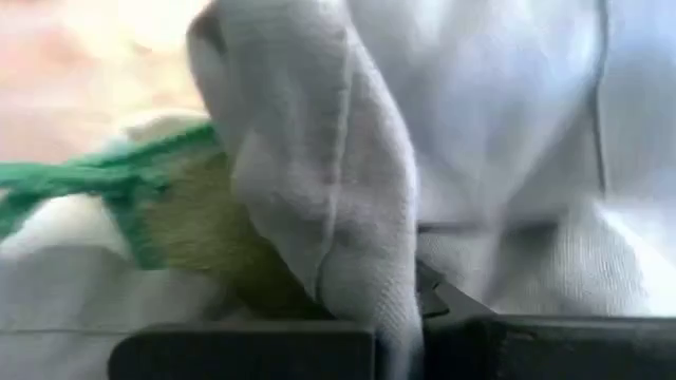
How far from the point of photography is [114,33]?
0.584 feet

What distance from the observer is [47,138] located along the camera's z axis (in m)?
0.17

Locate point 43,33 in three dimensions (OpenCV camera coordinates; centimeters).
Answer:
(-14.9, -8.0, 16.9)

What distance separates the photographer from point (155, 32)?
7.26 inches

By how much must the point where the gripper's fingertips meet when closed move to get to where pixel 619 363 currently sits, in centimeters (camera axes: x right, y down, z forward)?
(1.8, -0.1, -7.4)

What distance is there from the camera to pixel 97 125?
0.18 metres

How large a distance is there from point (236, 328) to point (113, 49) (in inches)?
7.99

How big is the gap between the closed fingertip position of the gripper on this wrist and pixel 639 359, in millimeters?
77

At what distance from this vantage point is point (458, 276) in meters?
0.13

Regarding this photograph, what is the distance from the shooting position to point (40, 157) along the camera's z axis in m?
0.17

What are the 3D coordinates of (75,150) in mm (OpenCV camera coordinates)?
(-141, -23, 179)

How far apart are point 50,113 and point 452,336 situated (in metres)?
0.22

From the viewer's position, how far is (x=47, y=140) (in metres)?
0.17

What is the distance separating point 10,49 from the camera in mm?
165

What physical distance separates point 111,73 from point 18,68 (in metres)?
0.04

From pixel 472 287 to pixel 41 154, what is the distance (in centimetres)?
21.7

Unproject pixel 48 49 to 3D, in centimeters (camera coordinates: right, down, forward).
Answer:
(-14.8, -7.3, 17.0)

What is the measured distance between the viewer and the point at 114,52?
17.9cm

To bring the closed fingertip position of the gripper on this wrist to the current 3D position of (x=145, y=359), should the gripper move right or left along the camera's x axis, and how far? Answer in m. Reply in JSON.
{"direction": "left", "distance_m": 0.031}

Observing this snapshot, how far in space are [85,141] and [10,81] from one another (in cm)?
4.1
